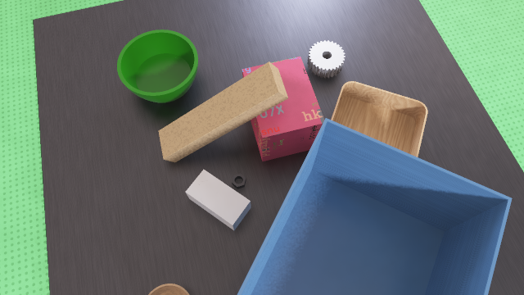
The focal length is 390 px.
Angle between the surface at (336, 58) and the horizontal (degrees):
0 deg
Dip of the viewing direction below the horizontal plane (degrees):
66 deg
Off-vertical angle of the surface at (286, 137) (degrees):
0 deg
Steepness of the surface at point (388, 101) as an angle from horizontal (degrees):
90 deg
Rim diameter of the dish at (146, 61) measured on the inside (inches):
4 in
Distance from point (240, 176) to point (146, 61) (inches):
9 in
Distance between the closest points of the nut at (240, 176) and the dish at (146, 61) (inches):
5 in
